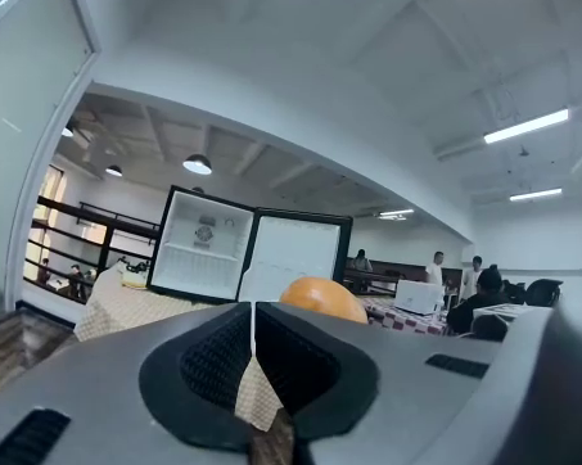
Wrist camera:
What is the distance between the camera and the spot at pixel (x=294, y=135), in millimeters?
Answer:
Approximately 1909 mm.
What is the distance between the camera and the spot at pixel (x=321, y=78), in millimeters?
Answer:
Approximately 2101 mm.
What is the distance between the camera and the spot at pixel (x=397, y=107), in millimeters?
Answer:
Approximately 2730 mm.
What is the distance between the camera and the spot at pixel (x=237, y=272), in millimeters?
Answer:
Approximately 897 mm.
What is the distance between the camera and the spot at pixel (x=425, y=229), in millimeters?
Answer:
Approximately 4881 mm.
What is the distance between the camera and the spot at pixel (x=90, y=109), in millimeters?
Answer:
Approximately 2464 mm.
